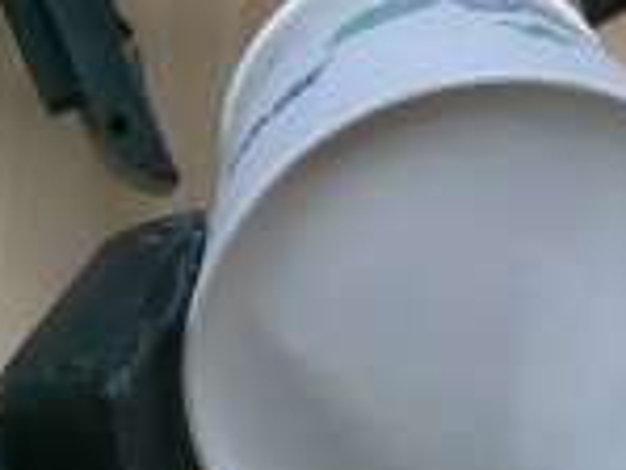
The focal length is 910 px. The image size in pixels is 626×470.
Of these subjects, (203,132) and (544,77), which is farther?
(203,132)

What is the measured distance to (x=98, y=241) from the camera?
308 millimetres

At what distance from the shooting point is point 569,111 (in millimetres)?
72

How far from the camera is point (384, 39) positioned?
85 millimetres

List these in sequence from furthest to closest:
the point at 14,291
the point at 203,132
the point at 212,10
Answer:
the point at 212,10 > the point at 203,132 > the point at 14,291

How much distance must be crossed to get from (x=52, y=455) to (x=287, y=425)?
0.067 feet

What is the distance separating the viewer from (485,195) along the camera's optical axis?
0.07 m

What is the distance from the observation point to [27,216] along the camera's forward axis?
1.060 ft

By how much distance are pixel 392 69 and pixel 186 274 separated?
0.03 meters

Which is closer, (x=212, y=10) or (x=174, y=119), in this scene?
(x=174, y=119)

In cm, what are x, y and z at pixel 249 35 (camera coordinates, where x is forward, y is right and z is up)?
(35.4, -2.3, 7.7)

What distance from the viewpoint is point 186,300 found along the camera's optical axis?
0.09 m

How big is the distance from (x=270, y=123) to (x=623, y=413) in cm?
4.1

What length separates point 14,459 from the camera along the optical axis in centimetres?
7.3

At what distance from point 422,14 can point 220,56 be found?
269mm

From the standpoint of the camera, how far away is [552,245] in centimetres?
7.6

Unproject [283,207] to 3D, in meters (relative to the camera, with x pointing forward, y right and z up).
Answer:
(0.076, -0.002, 0.002)
